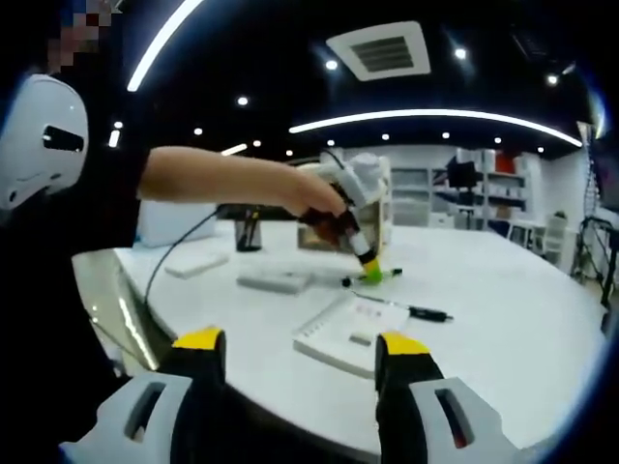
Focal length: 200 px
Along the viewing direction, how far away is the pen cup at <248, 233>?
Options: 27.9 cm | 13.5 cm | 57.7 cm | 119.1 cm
57.7 cm

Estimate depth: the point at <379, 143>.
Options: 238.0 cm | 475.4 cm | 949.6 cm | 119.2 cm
475.4 cm

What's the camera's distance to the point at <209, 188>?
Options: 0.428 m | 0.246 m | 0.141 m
0.246 m

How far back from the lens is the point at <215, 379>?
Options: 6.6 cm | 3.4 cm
6.6 cm

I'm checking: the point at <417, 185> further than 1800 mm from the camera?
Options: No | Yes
Yes

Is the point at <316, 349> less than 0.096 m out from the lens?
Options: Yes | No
No

